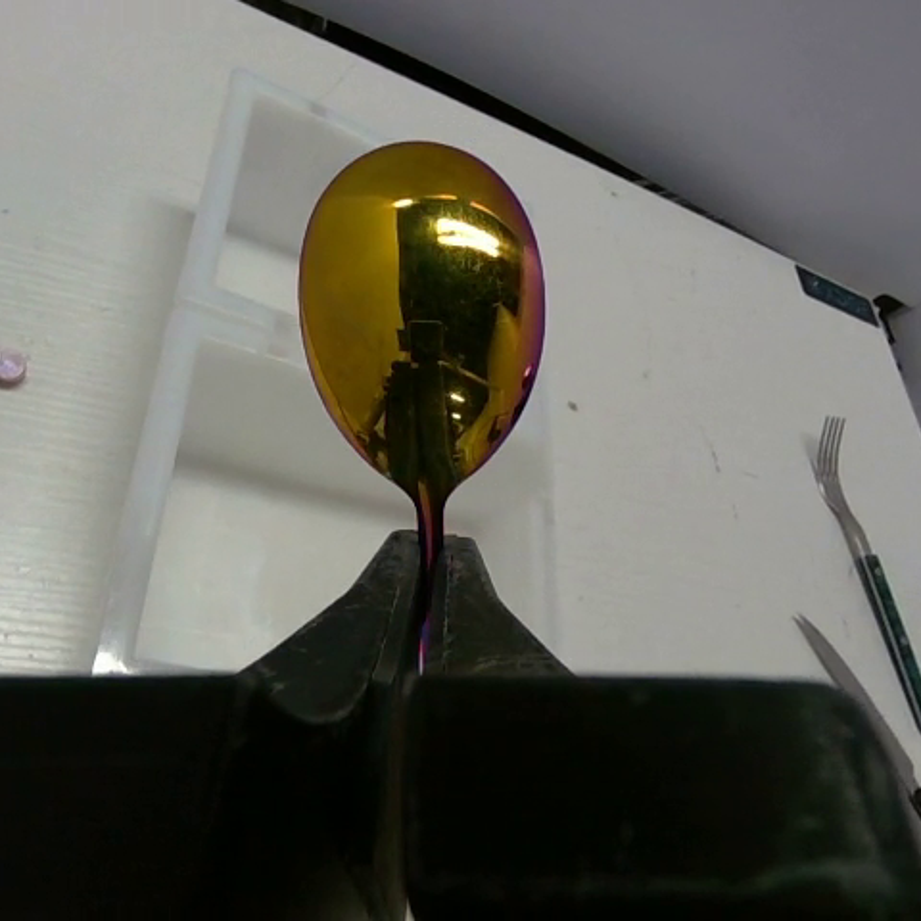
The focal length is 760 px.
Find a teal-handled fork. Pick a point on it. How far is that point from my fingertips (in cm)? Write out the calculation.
Where the fingertips would meet: pixel (434, 552), depth ≈ 14.9 cm
Teal-handled fork: pixel (870, 566), depth ≈ 50.0 cm
Ahead = object depth - fingertip depth = 50.0 - 14.9 = 35.1 cm
Right of the fingertips ≈ 27.9 cm
Down from the fingertips ≈ 5.0 cm
Distance = √(ahead² + right² + down²) = √(35.1² + 27.9² + 5.0²) = 45.1 cm
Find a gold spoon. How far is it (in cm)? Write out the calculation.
Position in the image: (423, 279)
Edges: (323, 400), (538, 361)
Size in pixels = √((538 - 323)² + (400 - 361)²) = 219 px
Real size ≈ 3.5 cm
Distance = focal length × real size / size in pixels = 760 × 3.5 / 219 = 12.1 cm
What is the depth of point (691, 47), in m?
0.501
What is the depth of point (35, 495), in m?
0.266
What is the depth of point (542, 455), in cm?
30.5
